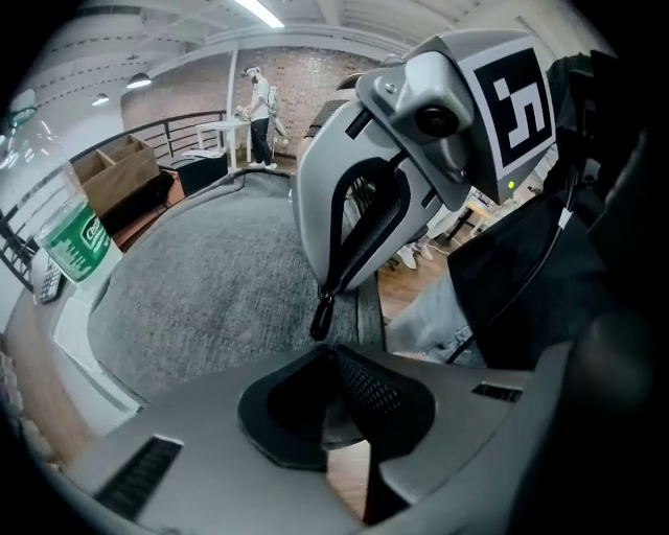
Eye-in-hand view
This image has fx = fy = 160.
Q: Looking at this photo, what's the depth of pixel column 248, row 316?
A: 10.0 cm
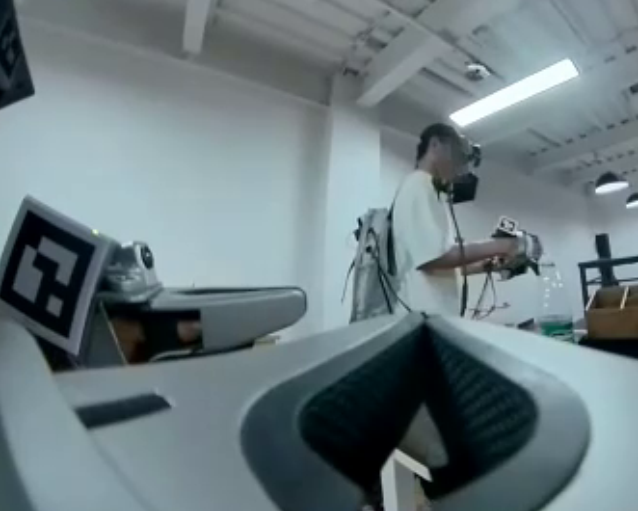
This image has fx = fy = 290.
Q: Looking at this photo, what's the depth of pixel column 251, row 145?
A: 221.6 cm
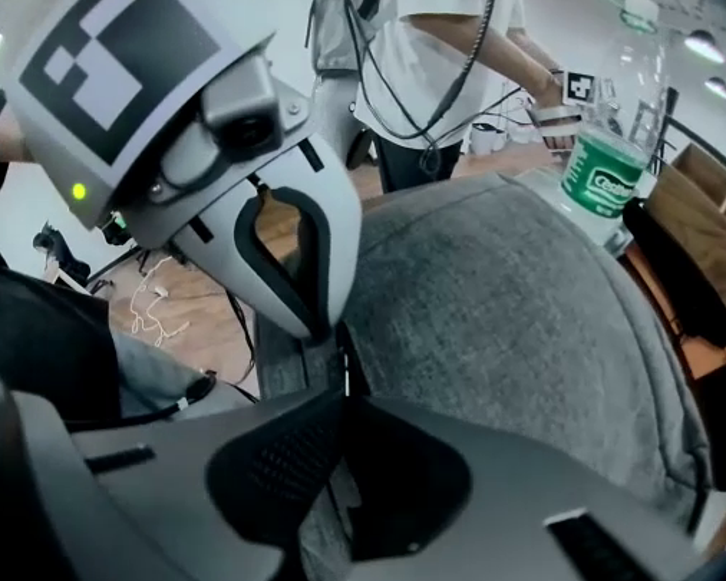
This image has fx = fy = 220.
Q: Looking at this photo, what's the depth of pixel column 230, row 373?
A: 109.1 cm
